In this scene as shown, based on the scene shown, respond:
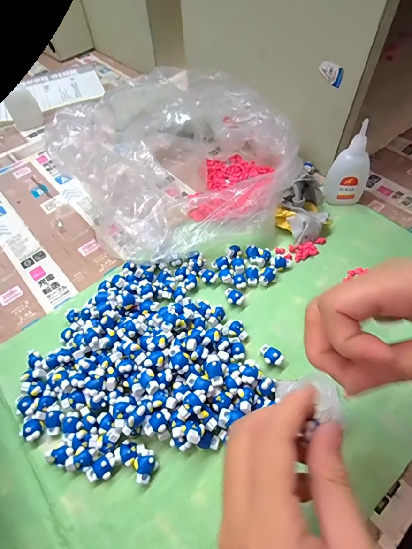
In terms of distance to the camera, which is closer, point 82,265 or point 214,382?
point 214,382

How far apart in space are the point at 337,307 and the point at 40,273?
318 mm

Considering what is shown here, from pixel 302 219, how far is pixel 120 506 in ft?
1.004

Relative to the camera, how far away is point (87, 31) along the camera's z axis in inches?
26.14

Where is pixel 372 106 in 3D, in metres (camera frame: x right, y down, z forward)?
(0.266, -0.268, 0.516)

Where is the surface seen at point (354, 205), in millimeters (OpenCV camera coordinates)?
(177, -83, 386)

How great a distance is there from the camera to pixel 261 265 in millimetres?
344

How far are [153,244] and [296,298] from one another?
6.06 inches

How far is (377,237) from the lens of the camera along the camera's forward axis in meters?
0.360

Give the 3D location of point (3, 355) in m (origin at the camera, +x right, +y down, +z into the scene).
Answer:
(-0.190, 0.076, 0.304)

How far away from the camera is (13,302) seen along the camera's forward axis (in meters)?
0.338

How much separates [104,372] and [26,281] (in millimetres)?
157

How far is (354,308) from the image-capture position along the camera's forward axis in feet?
0.516

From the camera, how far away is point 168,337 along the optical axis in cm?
27.5

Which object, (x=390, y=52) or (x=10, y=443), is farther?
(x=390, y=52)

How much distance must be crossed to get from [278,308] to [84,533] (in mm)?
232

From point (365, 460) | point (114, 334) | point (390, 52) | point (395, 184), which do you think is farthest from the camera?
point (390, 52)

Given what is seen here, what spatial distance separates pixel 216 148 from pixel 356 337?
1.240ft

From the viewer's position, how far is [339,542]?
13.5 cm

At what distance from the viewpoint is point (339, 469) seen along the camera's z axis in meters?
0.155

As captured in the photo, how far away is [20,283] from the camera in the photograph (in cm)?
35.1

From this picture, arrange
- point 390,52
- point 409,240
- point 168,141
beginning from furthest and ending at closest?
point 390,52, point 168,141, point 409,240

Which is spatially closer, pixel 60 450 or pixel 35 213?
pixel 60 450
